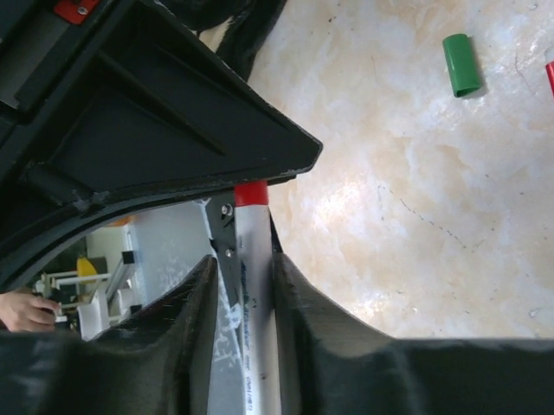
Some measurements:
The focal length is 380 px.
**Does the gap between the lens and the white barrel at (253, 260) exceed 0.3 m? (Y/N)**
N

**What's the depth of the red cap at (251, 194) in this frame?**
0.135 m from the camera.

**What depth does the camera see pixel (423, 206) at?**
It's about 0.227 m away.

**For this image, determine the depth of pixel (318, 110).**
0.298 m from the camera.

**With pixel (358, 39) as zero, what's the depth of pixel (230, 355)?**
Around 0.173 m, I think.

**Tell me if pixel (64, 209) is nearer to the camera than 0.14 m. (Y/N)**
Y

**Is pixel (377, 231) in excess of 0.5 m from the lens? (Y/N)**
N

